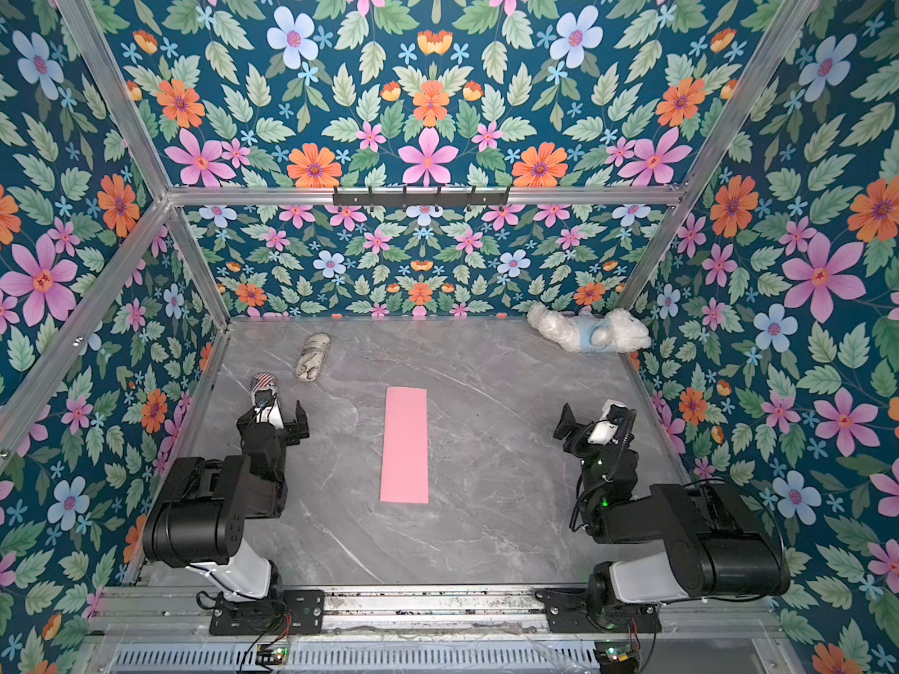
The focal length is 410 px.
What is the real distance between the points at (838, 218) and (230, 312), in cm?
134.3
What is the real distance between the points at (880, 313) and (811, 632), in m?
0.533
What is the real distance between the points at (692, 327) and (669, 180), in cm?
34.2
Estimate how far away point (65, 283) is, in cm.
70.2
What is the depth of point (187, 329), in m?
1.093
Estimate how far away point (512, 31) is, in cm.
71.9
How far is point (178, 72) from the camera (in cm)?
77.0
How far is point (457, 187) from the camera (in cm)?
95.5
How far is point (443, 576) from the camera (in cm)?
79.8
